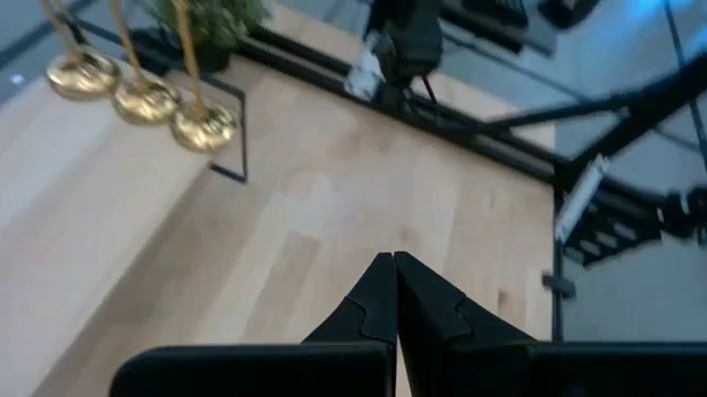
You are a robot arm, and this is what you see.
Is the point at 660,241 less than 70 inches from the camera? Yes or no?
yes
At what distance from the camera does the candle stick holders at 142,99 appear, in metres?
0.379 metres
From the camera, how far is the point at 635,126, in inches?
21.0 inches
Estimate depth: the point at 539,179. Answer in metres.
0.688 metres
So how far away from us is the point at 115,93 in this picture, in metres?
0.383 metres
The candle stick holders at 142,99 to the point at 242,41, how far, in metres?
0.340 metres
